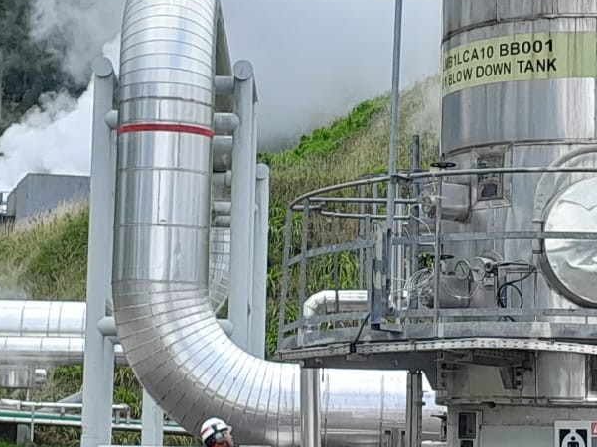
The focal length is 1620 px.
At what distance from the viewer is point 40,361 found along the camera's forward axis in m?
36.1

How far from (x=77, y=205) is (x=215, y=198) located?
31410 millimetres

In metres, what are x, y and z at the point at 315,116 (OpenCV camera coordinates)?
(0.74, -4.70, 71.36)

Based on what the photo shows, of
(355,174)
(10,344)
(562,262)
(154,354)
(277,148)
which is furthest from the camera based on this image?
(277,148)

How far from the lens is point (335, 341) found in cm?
1150

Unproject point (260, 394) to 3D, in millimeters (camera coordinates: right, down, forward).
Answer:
(-448, 2034, 19322)

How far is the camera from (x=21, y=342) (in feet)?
117

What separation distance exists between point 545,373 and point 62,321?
25.9 metres

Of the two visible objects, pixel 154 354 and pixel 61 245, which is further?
pixel 61 245

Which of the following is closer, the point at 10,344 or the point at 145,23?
the point at 145,23

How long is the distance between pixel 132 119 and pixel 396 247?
852 cm

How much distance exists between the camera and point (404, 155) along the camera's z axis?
46.9m

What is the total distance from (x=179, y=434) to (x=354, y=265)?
243 inches

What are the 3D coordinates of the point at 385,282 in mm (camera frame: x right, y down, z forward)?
(583, 394, 10847)

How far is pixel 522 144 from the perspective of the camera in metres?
11.6

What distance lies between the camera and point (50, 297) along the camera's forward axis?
159ft

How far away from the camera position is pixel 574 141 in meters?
11.5

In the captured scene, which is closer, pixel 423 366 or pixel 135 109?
pixel 423 366

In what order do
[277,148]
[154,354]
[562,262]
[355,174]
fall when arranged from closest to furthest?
[562,262], [154,354], [355,174], [277,148]

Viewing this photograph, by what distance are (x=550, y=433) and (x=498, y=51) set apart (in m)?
2.81

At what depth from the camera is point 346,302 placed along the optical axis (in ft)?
61.3

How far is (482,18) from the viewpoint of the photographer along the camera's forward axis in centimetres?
1209

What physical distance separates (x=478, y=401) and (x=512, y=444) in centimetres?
38
